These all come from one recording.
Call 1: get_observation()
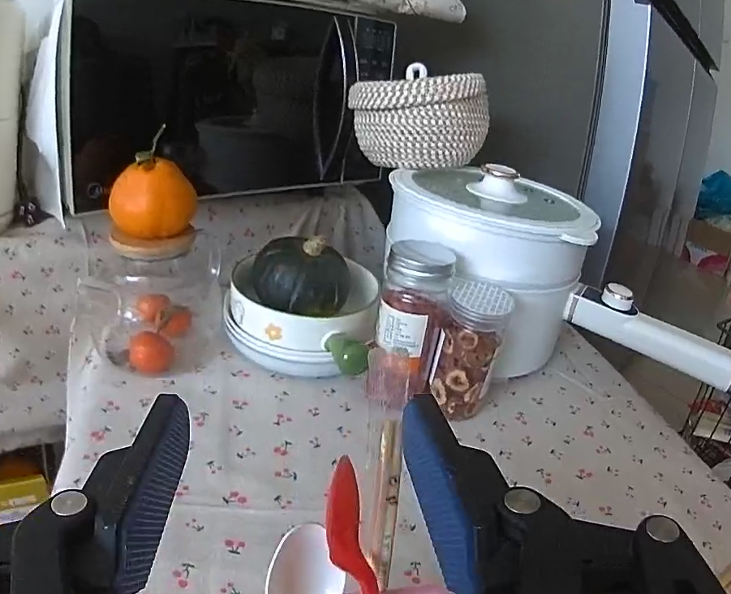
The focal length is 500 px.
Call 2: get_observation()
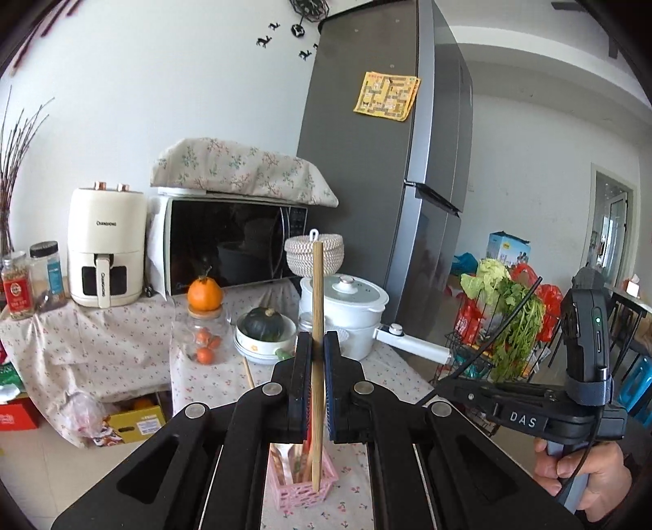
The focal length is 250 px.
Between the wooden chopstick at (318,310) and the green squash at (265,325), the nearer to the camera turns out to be the wooden chopstick.
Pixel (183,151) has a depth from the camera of 43.8 centimetres.
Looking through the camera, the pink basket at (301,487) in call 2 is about 21.7 centimetres away.
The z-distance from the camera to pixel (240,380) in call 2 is 49.9 centimetres.
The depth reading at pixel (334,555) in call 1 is 16.6 centimetres.
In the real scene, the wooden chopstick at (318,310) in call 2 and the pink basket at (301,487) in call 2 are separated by 24.8 centimetres, point to point.
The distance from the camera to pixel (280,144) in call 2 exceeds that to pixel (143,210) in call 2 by 49.4 centimetres.
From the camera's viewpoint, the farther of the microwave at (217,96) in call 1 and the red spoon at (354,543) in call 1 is the microwave.
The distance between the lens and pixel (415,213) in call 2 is 75.5 centimetres.
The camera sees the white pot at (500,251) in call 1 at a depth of 43.9 centimetres.
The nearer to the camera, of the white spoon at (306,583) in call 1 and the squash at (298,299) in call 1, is the white spoon.
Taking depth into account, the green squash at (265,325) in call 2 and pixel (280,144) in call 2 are 83.5 centimetres apart.
